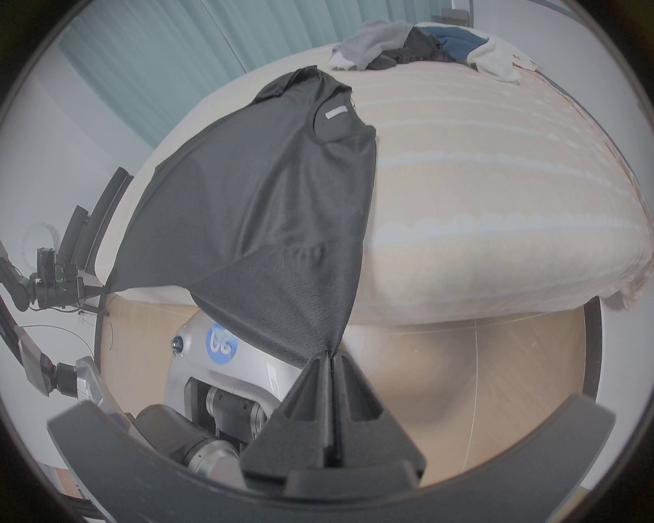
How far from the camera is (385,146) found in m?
0.161

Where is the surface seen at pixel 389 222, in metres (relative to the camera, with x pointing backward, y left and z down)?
(-0.132, -0.050, -0.031)

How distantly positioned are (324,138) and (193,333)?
46.8cm

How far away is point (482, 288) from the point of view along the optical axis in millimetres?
124

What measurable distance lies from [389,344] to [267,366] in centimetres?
33.9

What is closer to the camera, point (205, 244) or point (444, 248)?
point (444, 248)

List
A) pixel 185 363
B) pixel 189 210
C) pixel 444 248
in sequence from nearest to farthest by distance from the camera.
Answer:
pixel 444 248
pixel 189 210
pixel 185 363

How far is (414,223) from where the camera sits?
127 mm

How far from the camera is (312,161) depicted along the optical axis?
171 millimetres

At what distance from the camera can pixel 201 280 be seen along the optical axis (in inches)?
6.59

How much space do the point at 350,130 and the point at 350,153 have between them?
0.169 ft

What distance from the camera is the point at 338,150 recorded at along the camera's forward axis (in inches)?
6.51

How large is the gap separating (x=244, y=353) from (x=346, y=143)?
0.362 metres

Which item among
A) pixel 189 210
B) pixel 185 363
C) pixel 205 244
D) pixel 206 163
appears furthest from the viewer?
pixel 185 363

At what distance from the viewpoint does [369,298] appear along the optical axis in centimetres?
15.3

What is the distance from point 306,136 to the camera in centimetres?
19.2

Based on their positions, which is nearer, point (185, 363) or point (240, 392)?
point (240, 392)

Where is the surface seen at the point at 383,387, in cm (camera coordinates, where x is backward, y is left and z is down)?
(-41.0, -15.5, 34.3)

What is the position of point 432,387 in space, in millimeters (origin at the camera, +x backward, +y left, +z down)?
(-372, -286, 342)

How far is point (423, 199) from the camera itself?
129 mm

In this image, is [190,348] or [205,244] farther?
[190,348]

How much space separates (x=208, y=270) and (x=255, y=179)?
0.112 m
